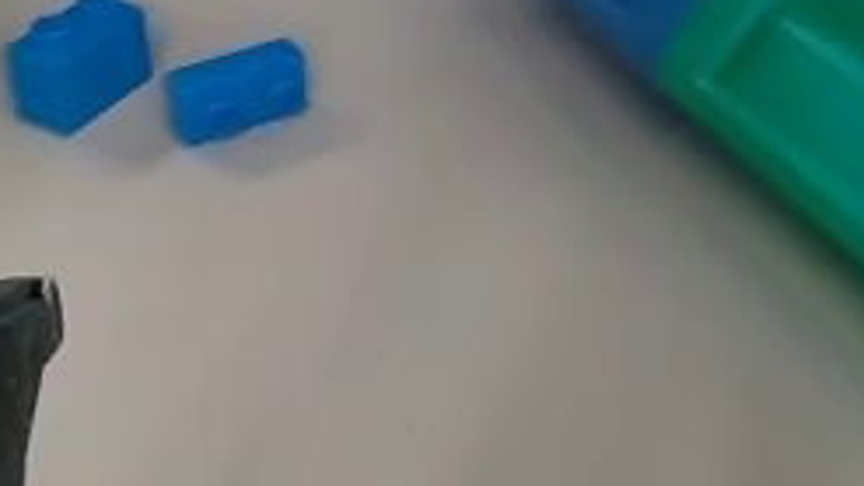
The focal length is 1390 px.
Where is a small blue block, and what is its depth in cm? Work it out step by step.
Pixel: (246, 89)
Opposite edges: (171, 112), (305, 74)
Size in the image = sqrt((305 - 171)^2 + (112 - 74)^2) = 139 px
True size ≈ 3.1 cm
Distance from the camera = focal length * true size / size in the image = 1390 * 3.1 / 139 = 31.0 cm
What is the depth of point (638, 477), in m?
0.227
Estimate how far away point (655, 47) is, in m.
0.281
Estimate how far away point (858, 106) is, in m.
0.247
